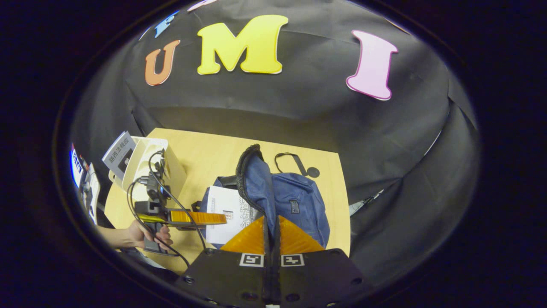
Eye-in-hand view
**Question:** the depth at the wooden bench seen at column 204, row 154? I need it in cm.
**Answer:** Estimated at 59.7 centimeters.

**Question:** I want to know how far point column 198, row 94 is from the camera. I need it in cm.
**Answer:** Estimated at 48.2 centimeters.

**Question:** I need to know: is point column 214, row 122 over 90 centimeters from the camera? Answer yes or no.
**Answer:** No

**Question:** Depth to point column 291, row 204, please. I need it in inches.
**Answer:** Point column 291, row 204 sits about 15.4 inches away.

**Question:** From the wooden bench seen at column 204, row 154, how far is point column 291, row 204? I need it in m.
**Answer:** Approximately 0.461 meters.

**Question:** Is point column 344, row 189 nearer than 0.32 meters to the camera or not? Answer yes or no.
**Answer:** No

